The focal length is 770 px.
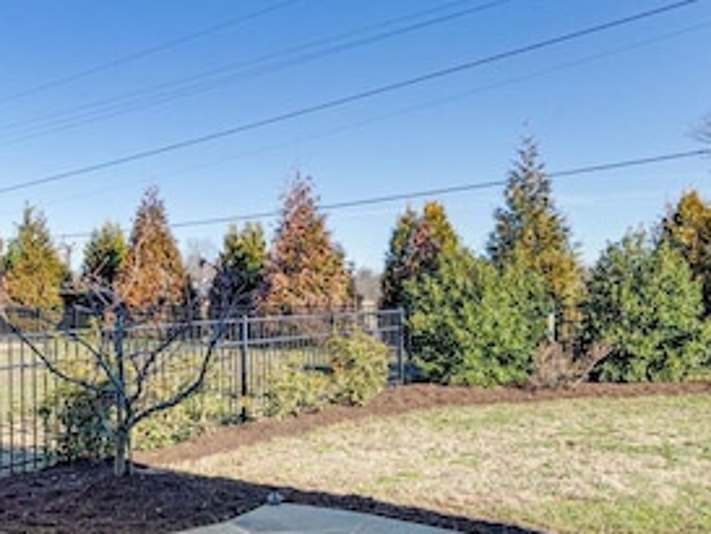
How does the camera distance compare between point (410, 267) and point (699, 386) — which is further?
point (410, 267)

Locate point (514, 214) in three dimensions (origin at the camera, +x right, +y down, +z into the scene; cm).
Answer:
(326, -107, 1666)

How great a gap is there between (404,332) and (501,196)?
7.24m

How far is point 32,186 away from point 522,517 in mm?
28543

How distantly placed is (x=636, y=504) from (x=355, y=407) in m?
4.37

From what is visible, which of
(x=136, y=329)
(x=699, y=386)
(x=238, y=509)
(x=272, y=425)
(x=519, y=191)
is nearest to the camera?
(x=238, y=509)

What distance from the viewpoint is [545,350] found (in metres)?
10.7

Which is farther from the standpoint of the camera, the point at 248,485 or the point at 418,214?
the point at 418,214

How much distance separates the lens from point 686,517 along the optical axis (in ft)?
15.5

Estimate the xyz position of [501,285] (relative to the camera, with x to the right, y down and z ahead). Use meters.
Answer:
(1.94, 0.27, 10.74)

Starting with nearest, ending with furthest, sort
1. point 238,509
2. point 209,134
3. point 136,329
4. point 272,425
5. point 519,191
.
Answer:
point 238,509 < point 136,329 < point 272,425 < point 519,191 < point 209,134

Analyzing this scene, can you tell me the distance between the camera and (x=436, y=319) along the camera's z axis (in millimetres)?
10513

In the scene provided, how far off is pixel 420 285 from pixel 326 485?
5.94 meters

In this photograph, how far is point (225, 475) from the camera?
18.4 ft

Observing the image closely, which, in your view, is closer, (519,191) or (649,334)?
(649,334)

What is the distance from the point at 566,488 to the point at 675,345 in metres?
6.58

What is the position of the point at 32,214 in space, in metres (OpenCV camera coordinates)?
(-10.86, -1.73, 24.76)

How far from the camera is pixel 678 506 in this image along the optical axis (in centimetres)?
497

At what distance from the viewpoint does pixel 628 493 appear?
208 inches

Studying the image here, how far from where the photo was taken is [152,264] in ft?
64.9

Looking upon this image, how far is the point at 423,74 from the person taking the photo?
1838cm

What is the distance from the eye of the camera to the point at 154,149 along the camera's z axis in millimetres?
24832

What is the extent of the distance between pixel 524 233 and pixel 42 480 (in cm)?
1201
